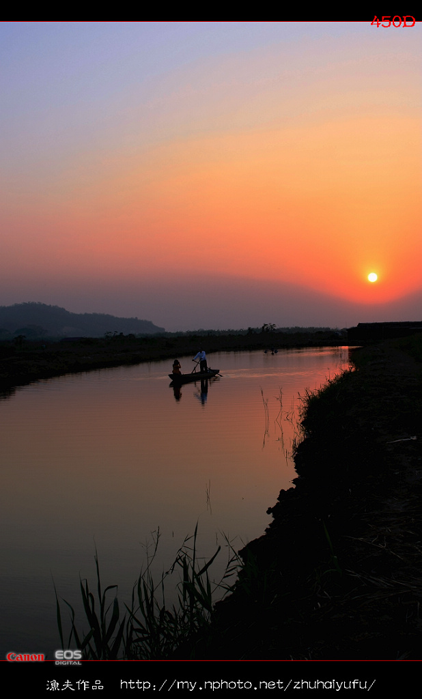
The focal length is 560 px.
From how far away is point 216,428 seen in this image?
19.3m

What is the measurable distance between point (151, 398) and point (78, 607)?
69.2 feet

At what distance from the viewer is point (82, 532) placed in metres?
9.41

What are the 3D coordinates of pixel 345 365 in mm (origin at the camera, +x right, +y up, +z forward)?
(10454, -1250, 43562)

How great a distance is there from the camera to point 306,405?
71.8 ft

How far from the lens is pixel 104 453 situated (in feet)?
50.6

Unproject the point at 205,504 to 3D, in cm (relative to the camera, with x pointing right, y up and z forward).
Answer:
(-11, -294, 1062)

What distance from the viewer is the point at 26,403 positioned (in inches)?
1065

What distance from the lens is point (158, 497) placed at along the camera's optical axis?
1116 centimetres

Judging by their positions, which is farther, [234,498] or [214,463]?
[214,463]

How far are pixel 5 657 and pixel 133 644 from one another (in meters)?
1.39

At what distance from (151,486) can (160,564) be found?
4.23m

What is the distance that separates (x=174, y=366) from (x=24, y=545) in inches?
972

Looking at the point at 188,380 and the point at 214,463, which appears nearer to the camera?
the point at 214,463

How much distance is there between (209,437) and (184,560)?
12135 millimetres

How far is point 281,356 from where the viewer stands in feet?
207

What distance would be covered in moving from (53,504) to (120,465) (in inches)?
119

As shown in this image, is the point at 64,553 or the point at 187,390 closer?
the point at 64,553

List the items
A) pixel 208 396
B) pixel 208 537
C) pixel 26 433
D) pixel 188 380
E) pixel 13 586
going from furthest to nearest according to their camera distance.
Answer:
pixel 188 380 → pixel 208 396 → pixel 26 433 → pixel 208 537 → pixel 13 586

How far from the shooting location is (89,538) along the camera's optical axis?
9055 mm

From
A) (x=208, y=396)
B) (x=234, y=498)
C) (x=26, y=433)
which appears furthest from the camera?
(x=208, y=396)

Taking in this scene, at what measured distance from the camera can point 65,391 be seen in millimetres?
31656

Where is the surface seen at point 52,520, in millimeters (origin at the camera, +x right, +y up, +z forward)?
(-2860, -3095, 10117)
